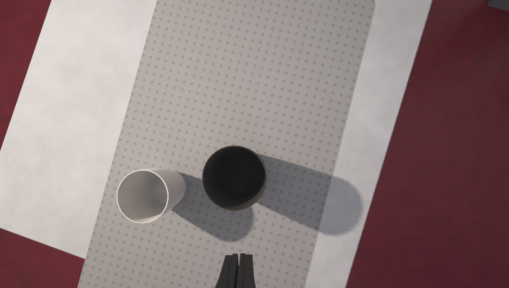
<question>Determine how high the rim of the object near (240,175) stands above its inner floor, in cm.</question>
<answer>7.4</answer>
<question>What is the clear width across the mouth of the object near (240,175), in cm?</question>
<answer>6.1</answer>
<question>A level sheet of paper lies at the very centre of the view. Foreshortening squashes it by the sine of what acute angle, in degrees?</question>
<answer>86</answer>
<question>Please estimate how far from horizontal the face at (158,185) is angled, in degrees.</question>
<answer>0</answer>
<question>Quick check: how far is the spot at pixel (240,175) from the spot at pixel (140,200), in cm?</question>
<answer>12.4</answer>
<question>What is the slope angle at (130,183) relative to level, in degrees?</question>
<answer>88</answer>
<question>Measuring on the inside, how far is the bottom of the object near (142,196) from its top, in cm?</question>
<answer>6.4</answer>
